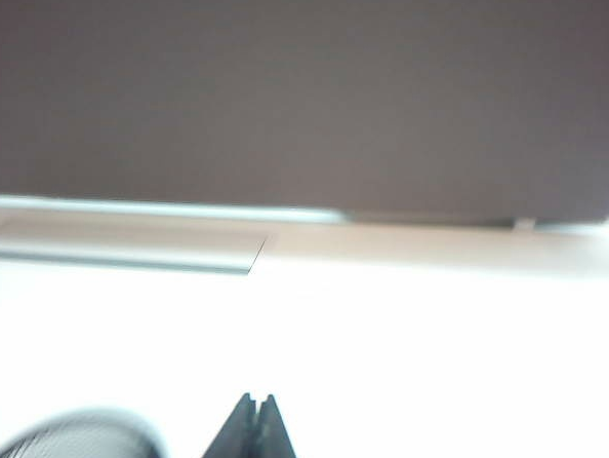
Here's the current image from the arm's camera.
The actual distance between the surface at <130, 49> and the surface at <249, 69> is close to 5 in.
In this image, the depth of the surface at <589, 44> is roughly 18 in.
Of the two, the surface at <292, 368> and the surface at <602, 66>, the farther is the surface at <602, 66>.
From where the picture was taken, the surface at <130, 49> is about 21 in away.
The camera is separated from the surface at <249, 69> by 21 in.
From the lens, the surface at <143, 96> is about 22 in away.
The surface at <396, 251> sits 22 in from the camera.
